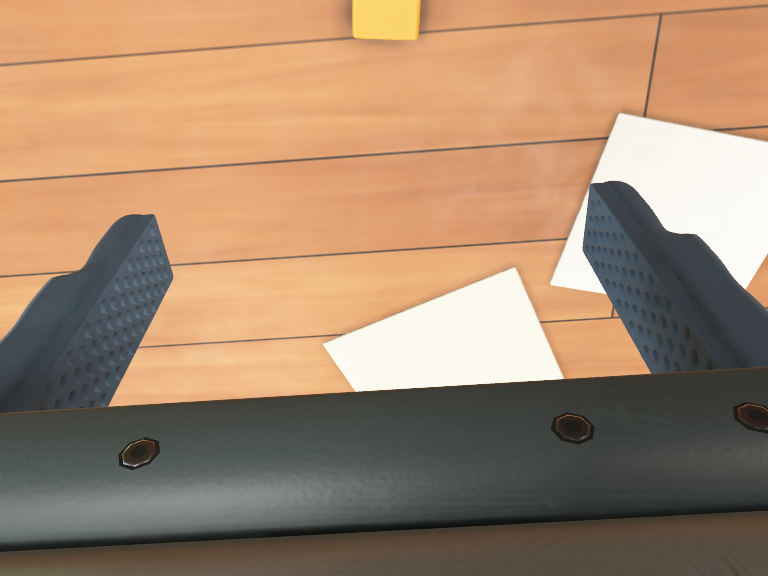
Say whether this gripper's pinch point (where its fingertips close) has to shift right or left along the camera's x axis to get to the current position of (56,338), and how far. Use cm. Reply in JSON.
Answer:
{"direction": "left", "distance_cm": 5.8}

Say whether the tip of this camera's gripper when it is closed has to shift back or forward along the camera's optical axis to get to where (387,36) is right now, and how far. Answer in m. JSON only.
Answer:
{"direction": "forward", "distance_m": 0.315}

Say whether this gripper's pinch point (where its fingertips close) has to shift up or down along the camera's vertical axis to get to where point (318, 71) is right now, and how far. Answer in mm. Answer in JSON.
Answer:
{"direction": "up", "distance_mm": 165}

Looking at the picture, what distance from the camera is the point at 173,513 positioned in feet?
0.21

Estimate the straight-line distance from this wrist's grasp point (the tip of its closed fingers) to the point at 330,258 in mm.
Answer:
450

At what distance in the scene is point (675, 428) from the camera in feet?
0.23

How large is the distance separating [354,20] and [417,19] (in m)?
0.05

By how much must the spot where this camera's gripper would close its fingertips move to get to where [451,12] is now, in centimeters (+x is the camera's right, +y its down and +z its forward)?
(5.6, -20.3, 32.5)

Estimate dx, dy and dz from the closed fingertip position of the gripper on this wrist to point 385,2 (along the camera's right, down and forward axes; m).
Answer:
(0.004, -0.200, 0.302)

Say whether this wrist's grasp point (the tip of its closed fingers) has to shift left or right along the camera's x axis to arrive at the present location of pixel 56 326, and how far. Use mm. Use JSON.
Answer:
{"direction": "left", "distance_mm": 60}

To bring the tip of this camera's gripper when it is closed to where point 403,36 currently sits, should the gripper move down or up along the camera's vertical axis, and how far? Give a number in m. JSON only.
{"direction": "up", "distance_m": 0.180}

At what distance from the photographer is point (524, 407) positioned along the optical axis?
0.243 feet

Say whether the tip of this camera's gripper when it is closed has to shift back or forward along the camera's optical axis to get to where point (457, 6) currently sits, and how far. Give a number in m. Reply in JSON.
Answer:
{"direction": "forward", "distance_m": 0.322}

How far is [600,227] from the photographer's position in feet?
0.49

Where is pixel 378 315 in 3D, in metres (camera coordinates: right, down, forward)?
(-0.006, 0.029, 0.649)

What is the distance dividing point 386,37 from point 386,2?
0.03m

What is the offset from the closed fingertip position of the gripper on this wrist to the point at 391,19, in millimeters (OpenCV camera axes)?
(9, -190, 308)

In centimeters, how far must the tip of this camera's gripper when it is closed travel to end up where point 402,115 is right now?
39.4

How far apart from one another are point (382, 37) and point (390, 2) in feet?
0.08

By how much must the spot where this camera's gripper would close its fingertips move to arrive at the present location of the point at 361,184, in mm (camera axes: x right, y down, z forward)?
(-18, -80, 404)
